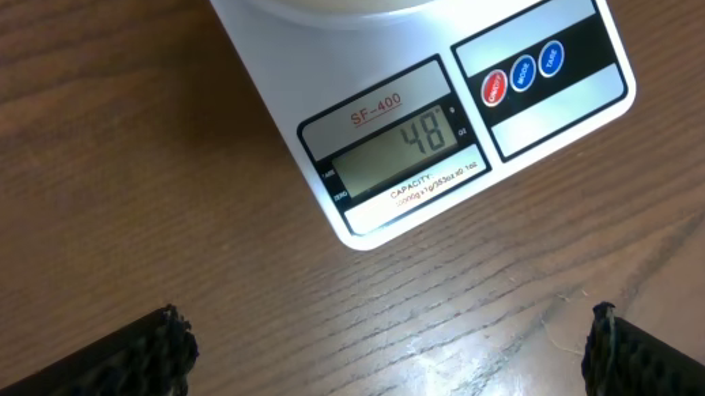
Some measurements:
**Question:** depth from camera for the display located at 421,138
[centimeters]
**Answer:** The camera is 18.9 centimeters from the display located at 421,138.

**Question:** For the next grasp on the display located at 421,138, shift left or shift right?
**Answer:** Should be right.

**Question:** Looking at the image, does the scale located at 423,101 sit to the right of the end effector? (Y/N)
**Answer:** Y

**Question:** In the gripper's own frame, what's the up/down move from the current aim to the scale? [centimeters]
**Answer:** 2.1 centimeters up.

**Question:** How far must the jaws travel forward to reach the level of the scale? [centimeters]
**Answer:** Around 11.4 centimeters to go.

